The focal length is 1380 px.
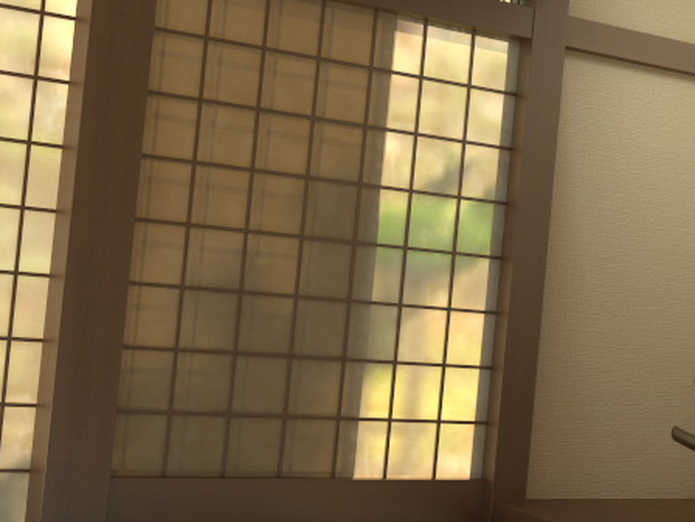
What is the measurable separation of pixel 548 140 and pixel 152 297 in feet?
6.52

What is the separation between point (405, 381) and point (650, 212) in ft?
5.16

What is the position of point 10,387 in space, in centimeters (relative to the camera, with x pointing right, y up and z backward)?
(-128, -48, -529)

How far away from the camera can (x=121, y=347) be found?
529 cm

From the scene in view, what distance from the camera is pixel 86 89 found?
5185 millimetres

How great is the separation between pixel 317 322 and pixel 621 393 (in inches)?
66.8

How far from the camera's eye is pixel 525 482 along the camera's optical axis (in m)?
6.24

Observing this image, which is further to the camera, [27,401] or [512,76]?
[512,76]

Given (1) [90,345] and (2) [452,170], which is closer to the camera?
(1) [90,345]

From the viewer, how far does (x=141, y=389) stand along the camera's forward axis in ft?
17.8

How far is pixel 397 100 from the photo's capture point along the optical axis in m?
5.96

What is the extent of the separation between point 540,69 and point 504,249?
0.83 m

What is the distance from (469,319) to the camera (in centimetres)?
618

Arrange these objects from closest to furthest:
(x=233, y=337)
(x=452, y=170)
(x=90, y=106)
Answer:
(x=90, y=106)
(x=233, y=337)
(x=452, y=170)

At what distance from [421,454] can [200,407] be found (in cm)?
108

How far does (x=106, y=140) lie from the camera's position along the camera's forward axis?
17.2ft

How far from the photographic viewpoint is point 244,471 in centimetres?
566

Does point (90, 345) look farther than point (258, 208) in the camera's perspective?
No

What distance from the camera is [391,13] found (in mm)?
5913

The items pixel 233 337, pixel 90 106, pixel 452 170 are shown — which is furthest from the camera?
pixel 452 170

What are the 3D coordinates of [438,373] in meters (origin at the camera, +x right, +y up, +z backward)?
(0.40, -0.50, -6.11)

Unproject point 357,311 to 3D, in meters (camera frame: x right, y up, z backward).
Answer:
(0.04, -0.21, -5.89)

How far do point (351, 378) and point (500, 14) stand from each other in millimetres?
1741
